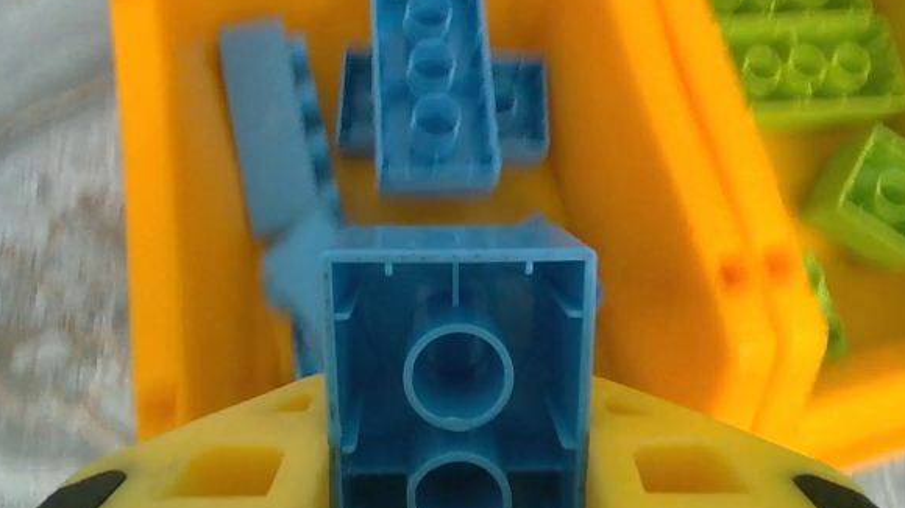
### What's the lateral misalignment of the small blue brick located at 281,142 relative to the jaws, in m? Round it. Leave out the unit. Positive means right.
-0.05

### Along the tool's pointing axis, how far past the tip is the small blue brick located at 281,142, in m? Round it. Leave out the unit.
0.09

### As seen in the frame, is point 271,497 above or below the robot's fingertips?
below

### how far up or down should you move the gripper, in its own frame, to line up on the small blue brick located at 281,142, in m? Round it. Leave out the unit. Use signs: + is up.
+0.01

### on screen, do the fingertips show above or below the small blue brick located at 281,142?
below

